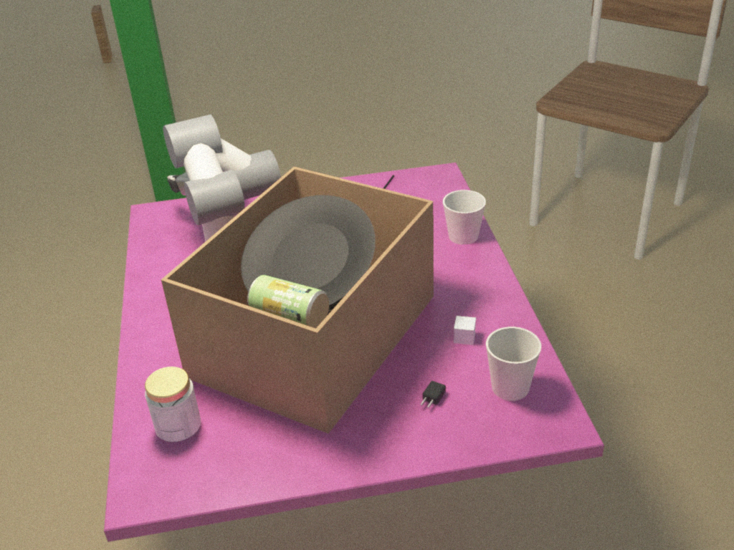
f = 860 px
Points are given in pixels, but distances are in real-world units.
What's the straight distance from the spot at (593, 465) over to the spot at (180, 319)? It comes to 1.21 m.
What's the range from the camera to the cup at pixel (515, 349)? It's roughly 1.47 m from the lens.
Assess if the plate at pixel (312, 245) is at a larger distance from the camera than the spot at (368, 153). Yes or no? No.
